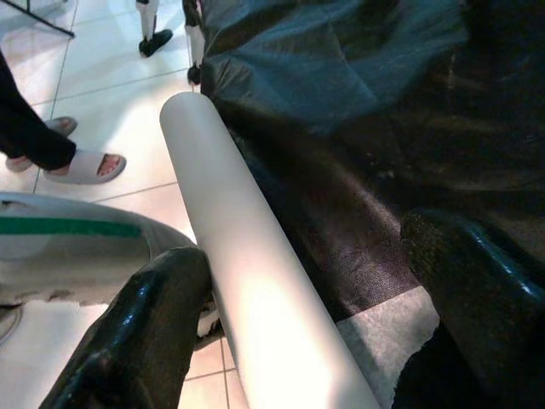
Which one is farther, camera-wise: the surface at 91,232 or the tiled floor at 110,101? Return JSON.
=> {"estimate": "tiled floor at 110,101"}
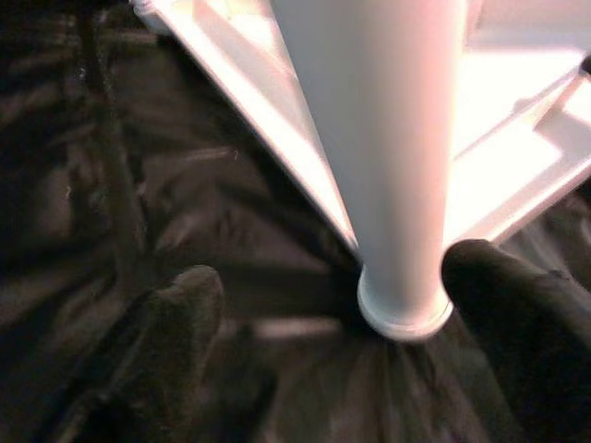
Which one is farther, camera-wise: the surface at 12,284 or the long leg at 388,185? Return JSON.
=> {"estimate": "surface at 12,284"}
